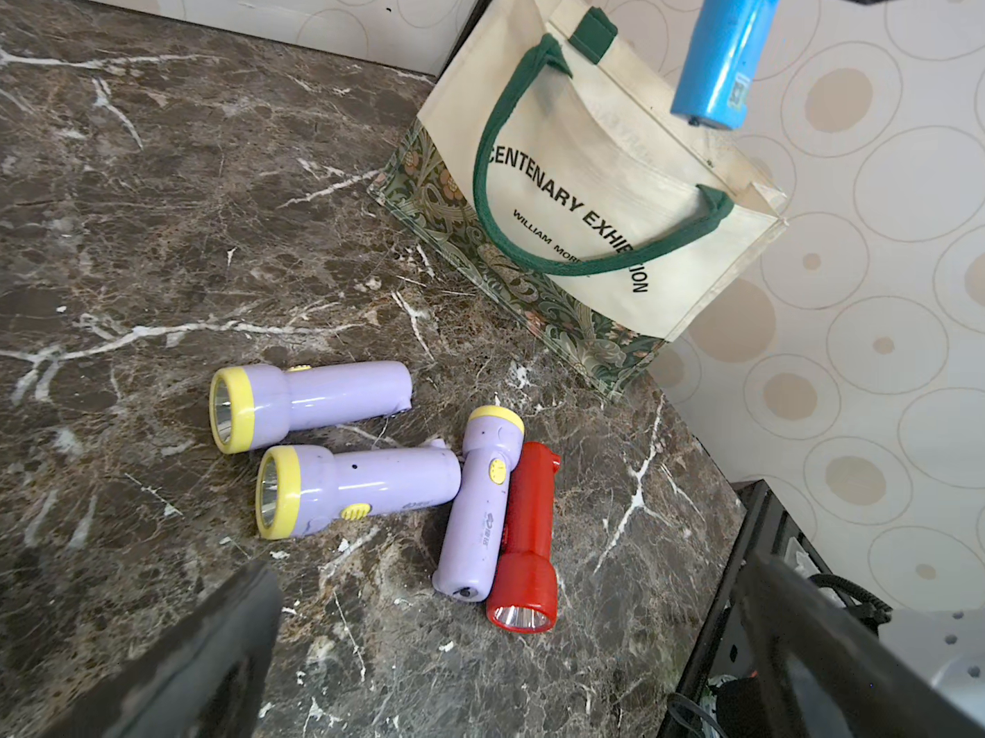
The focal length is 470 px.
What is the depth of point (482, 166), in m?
0.368
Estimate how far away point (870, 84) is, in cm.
46.9
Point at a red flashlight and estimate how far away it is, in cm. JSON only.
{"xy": [523, 601], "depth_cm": 28.6}
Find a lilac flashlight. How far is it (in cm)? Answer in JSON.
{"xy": [495, 433], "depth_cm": 34.3}
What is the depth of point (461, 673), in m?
0.283
